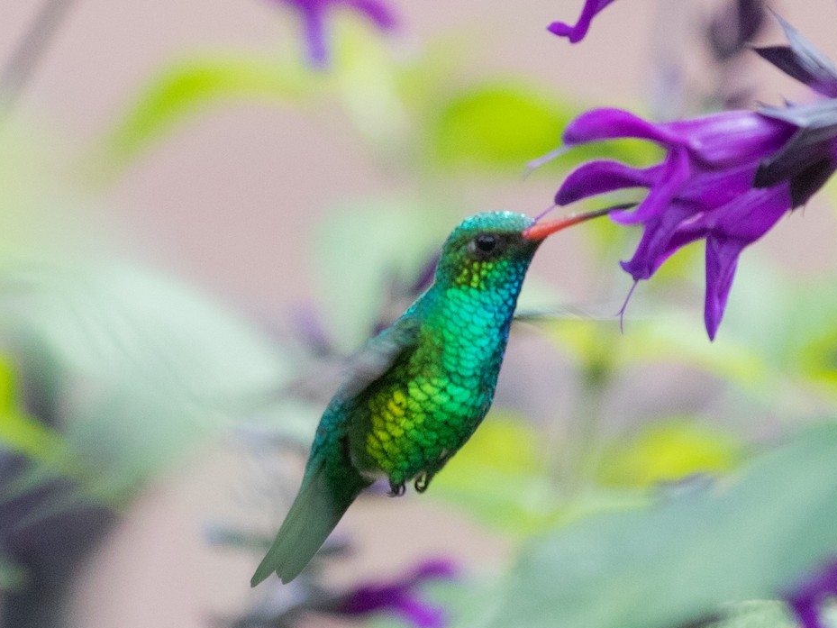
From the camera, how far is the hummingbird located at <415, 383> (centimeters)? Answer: 29.9
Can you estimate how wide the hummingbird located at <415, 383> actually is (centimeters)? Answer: 2.2
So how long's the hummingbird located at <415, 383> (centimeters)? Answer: 8.5
